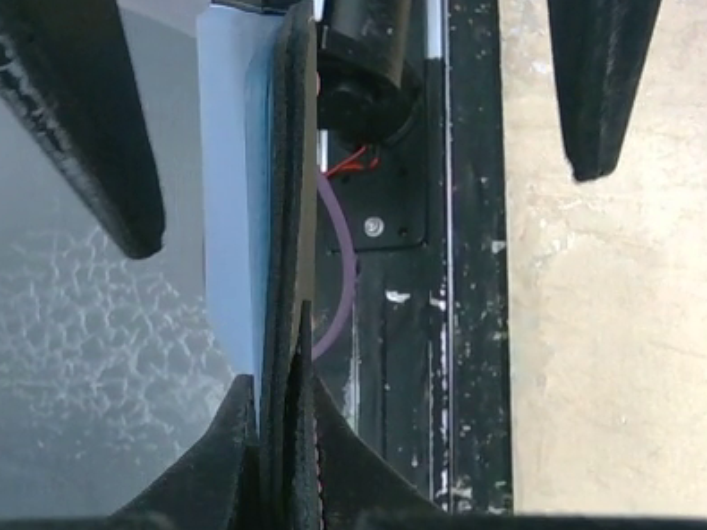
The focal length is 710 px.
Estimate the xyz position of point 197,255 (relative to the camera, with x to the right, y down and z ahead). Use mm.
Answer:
(-119, -7, 531)

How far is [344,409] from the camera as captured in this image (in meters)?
0.47

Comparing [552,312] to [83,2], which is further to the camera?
[552,312]

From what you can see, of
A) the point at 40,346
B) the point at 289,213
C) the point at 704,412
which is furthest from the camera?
the point at 40,346

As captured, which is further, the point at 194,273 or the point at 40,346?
the point at 40,346

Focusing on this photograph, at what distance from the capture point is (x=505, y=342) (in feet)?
1.48

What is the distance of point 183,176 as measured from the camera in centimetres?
54.8

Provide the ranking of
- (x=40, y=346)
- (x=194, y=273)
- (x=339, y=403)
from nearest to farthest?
(x=339, y=403)
(x=194, y=273)
(x=40, y=346)

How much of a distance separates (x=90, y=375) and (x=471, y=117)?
350mm

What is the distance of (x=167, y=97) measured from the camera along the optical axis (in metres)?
0.57

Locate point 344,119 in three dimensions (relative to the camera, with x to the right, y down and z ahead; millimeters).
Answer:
(-6, -84, 413)

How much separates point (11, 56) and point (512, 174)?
0.40m

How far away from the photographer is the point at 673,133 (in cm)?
43.8

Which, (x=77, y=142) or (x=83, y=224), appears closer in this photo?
(x=77, y=142)

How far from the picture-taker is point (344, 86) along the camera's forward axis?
0.38 m

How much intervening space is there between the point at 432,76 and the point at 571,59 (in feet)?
1.31

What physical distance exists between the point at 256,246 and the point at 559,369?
37.5 centimetres

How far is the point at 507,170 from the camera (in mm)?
468

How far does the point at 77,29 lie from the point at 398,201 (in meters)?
0.38

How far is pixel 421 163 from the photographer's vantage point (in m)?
0.48

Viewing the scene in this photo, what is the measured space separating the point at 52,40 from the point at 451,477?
39.7 centimetres

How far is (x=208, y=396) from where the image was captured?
0.51 meters

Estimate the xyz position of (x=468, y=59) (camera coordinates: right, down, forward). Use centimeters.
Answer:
(7.7, -13.9, 49.7)
